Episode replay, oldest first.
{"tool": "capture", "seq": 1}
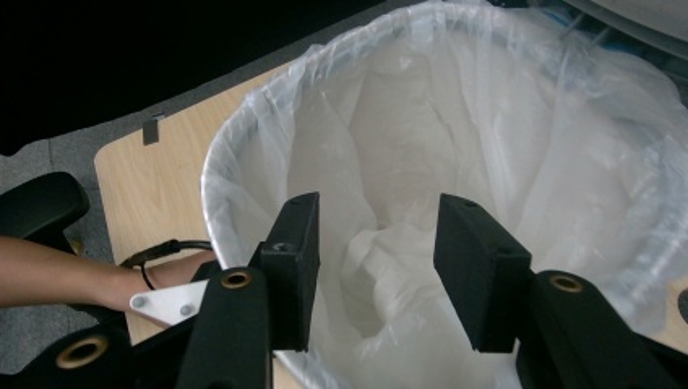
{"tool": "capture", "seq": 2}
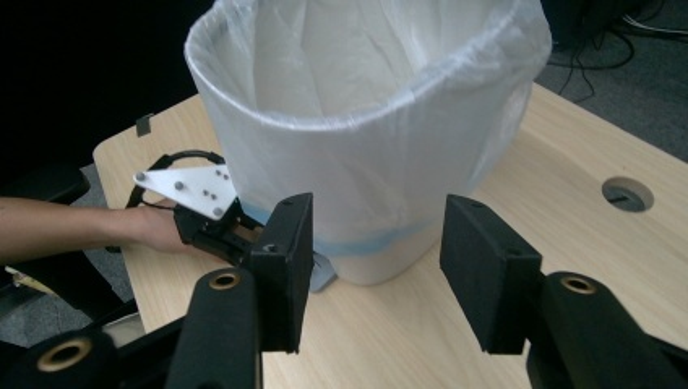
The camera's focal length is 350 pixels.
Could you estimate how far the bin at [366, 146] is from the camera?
approx. 18.0 centimetres
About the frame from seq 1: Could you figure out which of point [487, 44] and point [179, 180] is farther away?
point [179, 180]
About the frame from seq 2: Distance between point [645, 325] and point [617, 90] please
approx. 147.6 centimetres
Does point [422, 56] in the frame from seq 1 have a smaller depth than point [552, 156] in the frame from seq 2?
yep
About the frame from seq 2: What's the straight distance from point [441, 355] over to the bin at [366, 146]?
approx. 23.8 centimetres
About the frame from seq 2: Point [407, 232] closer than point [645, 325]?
yep
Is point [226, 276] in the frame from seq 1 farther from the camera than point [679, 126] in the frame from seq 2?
nope
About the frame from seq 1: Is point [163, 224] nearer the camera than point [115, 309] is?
nope
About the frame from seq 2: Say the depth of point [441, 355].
approx. 32.2 centimetres
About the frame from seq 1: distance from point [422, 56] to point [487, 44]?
approx. 3.9 centimetres
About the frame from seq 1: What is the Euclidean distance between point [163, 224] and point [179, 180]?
approx. 6.4 centimetres
